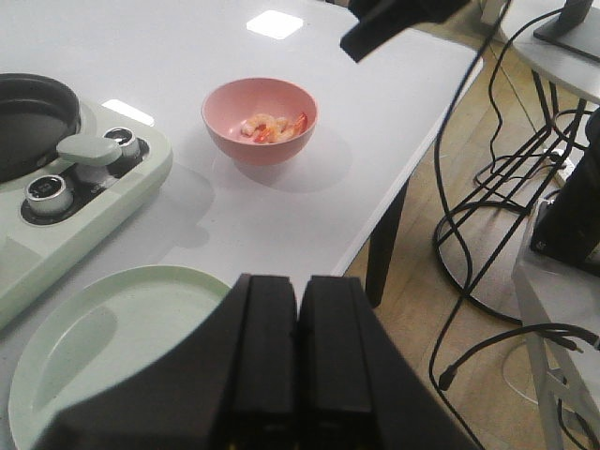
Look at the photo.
The pink bowl at <236, 100> width? Tell me briefly.
Answer: About 12.9 cm, judging by the image.
